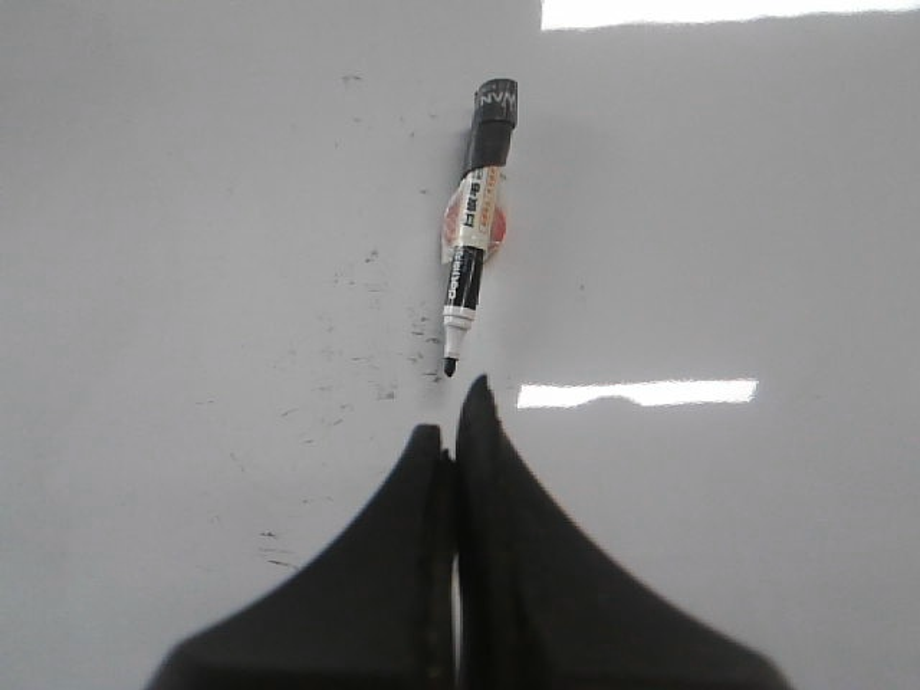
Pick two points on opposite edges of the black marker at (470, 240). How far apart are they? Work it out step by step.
True span ≈ 13.8 cm
Opposite edges: (446, 372), (500, 80)
Span in the image = √((500 - 446)² + (372 - 80)²) = 297 px
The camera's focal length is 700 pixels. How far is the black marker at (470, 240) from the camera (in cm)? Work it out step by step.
Depth = focal length × true span / span in the image = 700 × 13.8 / 297 = 32.5 cm
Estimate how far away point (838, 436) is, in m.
0.324
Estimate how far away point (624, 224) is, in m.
0.346
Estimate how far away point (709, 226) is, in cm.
34.5
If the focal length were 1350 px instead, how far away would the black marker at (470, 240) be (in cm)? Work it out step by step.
Depth = focal length × true span / span in the image = 1350 × 13.8 / 297 = 62.7 cm
